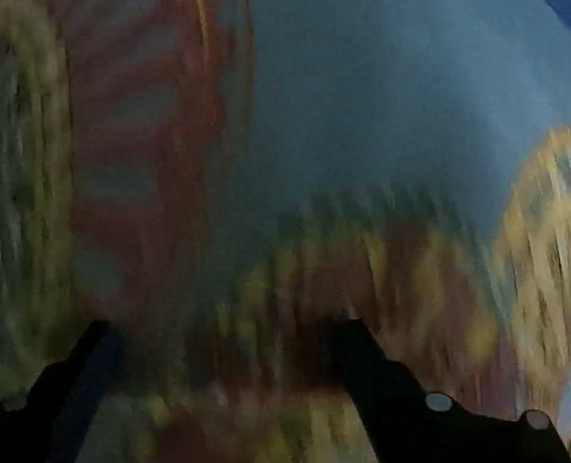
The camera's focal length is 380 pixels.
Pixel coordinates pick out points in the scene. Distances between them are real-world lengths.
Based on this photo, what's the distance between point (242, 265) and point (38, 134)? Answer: 8.1 centimeters
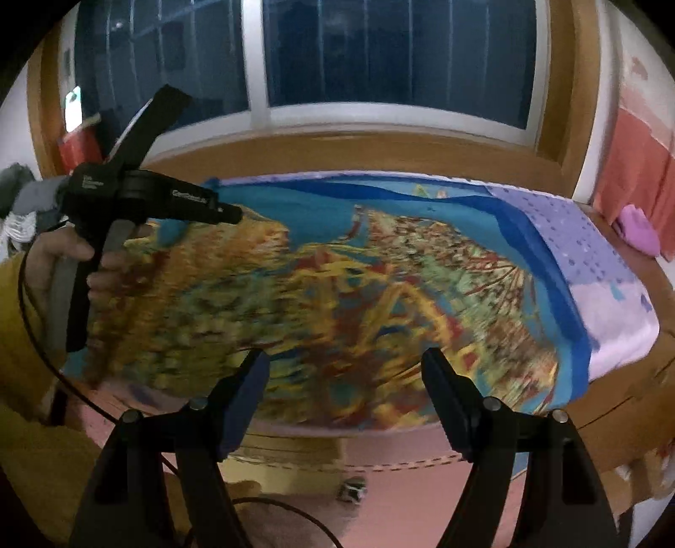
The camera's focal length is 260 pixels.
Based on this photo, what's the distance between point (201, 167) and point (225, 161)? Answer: 6.1 centimeters
